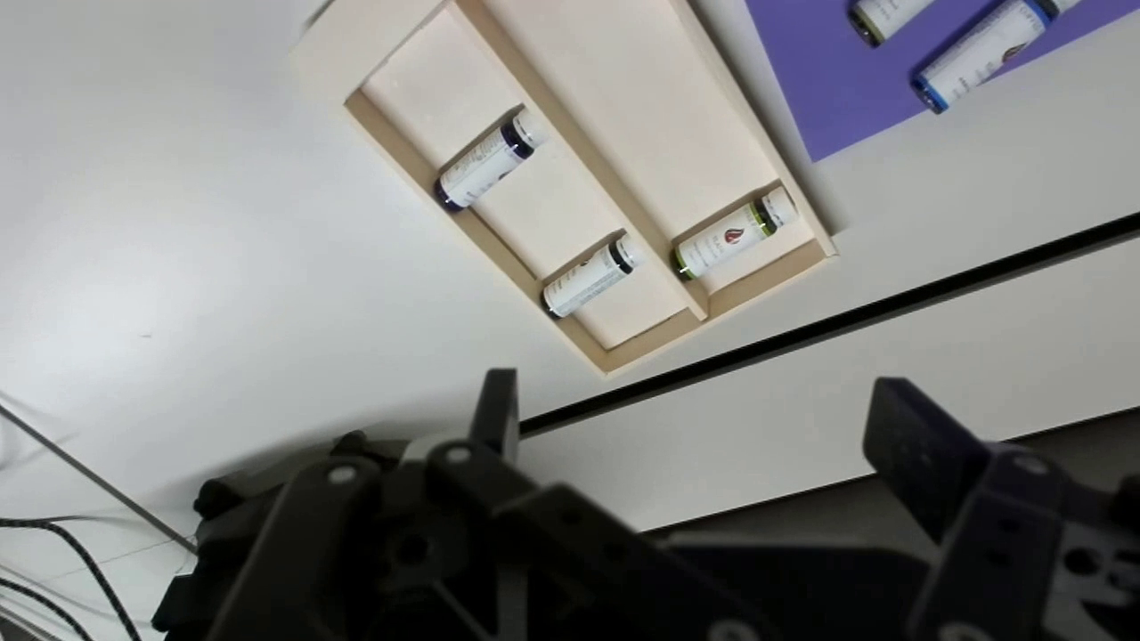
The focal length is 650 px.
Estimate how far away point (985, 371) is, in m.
0.475
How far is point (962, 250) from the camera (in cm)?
41.8
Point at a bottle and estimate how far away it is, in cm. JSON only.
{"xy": [508, 145], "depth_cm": 37.4}
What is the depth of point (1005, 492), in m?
0.105
